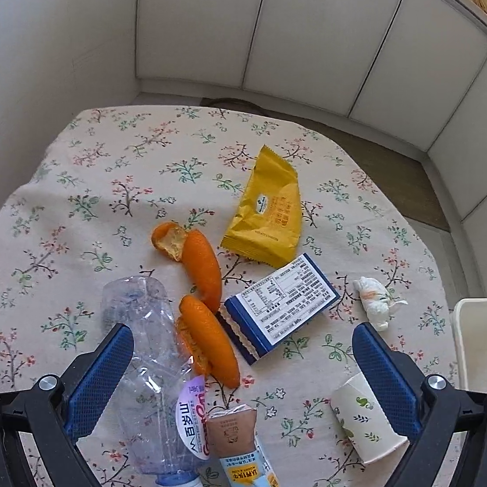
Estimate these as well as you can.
Q1. After rotating the picture half a turn, is the yellow snack wrapper at 262,231 on the right or left of the plastic bottle at 160,383?
A1. left

Q2. Suppose the image were accidentally flipped horizontally. Would the yellow snack wrapper at 262,231 then show up to the left or right of the plastic bottle at 160,383?
A2. left

Q3. Would the camera flash's light be weaker by the time it reached the yellow snack wrapper at 262,231 than at the plastic bottle at 160,383?
A3. yes

Q4. At a constant speed, which of the plastic bottle at 160,383 or the yellow snack wrapper at 262,231 would the camera reach later if heading straight for it?
A4. the yellow snack wrapper

